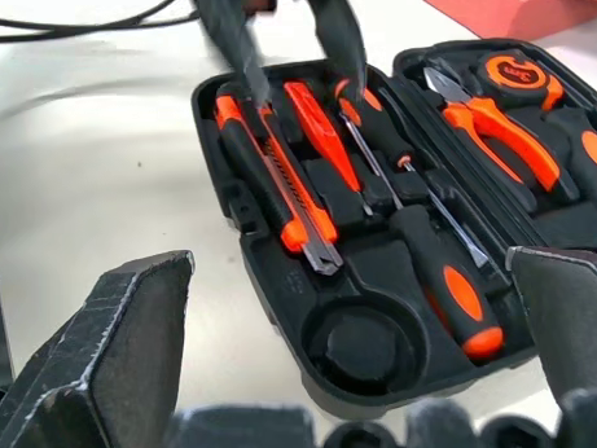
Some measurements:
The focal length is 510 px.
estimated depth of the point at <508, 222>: 0.266 m
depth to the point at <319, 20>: 0.292 m
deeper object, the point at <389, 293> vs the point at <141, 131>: the point at <141, 131>
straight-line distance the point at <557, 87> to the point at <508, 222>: 0.143 m
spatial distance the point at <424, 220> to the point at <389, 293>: 0.050 m
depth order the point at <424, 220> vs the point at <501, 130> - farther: the point at <501, 130>
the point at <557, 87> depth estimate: 0.351 m
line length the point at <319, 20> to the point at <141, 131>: 0.130 m
